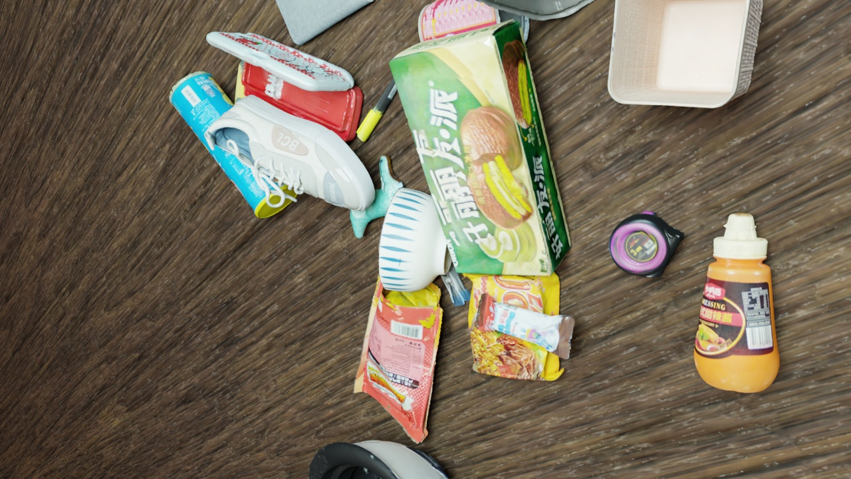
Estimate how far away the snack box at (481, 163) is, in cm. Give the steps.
Edge pixels: (453, 35), (510, 275)
Real span parallel to the image plane ≈ 24.2 cm
Span in pixels = √((510 - 453)² + (275 - 35)²) = 247 px
Focal length ≈ 610 px
Depth = focal length × real span / span in pixels = 610 × 24.2 / 247 = 59.8 cm
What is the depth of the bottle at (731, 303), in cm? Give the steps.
Edge pixels: (737, 212), (736, 392)
Real span parallel to the image plane ≈ 15.4 cm
Span in pixels = √((737 - 736)² + (392 - 212)²) = 180 px
Depth = focal length × real span / span in pixels = 610 × 15.4 / 180 = 52.2 cm
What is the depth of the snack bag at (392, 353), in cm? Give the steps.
Edge pixels: (434, 283), (413, 441)
Real span parallel to the image plane ≈ 20.3 cm
Span in pixels = √((434 - 413)² + (441 - 283)²) = 159 px
Depth = focal length × real span / span in pixels = 610 × 20.3 / 159 = 77.9 cm
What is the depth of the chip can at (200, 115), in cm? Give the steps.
Edge pixels: (182, 78), (282, 209)
Real span parallel to the image plane ≈ 22.9 cm
Span in pixels = √((282 - 182)² + (209 - 78)²) = 165 px
Depth = focal length × real span / span in pixels = 610 × 22.9 / 165 = 84.7 cm
